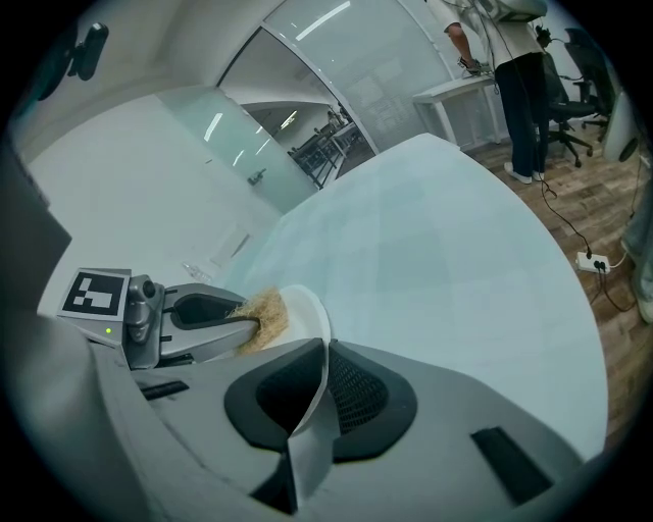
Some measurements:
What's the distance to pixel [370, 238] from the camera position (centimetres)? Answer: 15.3 cm.
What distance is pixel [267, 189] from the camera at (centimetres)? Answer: 129.0 cm.
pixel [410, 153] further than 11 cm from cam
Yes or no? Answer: Yes.
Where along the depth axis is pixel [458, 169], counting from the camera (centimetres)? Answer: 12.3 cm.
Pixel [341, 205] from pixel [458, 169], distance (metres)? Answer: 0.169 m.
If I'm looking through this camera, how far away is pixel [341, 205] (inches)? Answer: 9.5 in.
